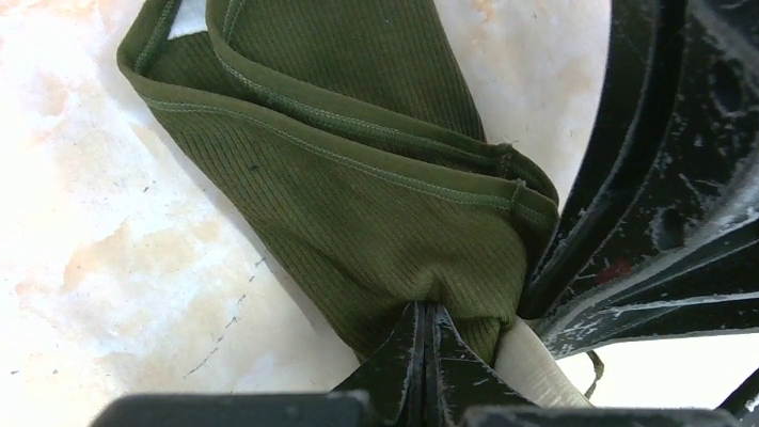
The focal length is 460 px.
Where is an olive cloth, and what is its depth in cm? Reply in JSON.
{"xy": [310, 98], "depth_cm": 13.3}
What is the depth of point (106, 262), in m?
0.125
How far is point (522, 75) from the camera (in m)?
0.179
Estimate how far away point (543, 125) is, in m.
0.182
